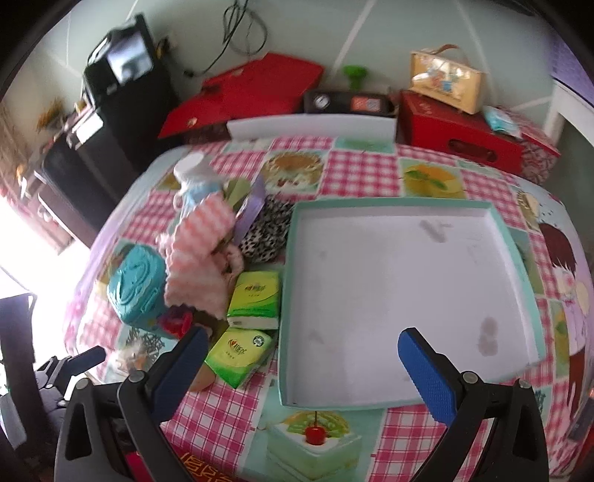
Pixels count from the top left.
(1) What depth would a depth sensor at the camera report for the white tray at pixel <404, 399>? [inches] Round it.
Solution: Approximately 7 inches
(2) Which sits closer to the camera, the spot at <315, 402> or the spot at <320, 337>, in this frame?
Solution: The spot at <315, 402>
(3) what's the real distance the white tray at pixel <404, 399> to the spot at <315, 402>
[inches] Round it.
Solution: Approximately 3 inches
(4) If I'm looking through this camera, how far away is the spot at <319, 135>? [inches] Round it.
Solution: Approximately 18 inches
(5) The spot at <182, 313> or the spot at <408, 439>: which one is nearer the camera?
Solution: The spot at <408, 439>
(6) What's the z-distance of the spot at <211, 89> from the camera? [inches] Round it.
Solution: Approximately 21 inches
